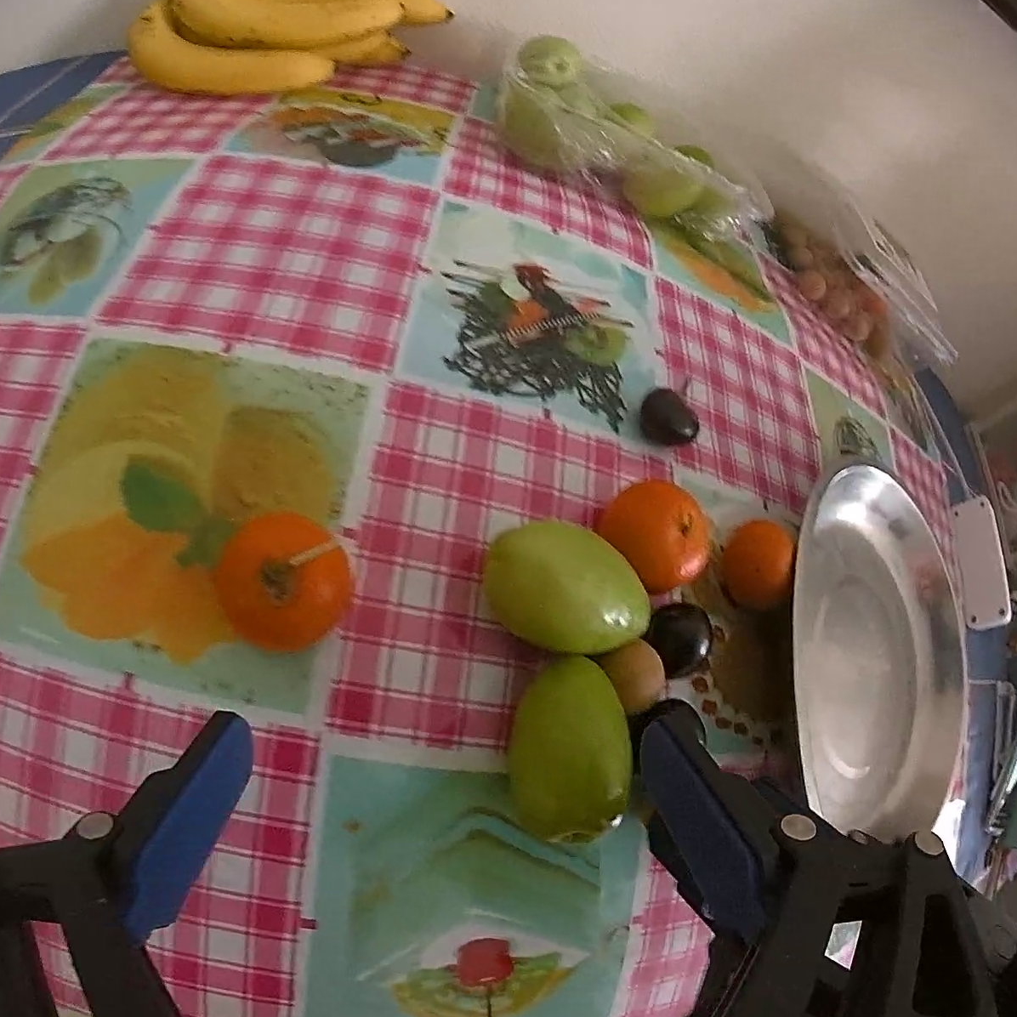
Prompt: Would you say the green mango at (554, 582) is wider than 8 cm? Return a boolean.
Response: false

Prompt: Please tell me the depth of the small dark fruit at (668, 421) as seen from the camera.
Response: 19.5 cm

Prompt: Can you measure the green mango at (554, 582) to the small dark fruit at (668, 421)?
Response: 10.2 cm

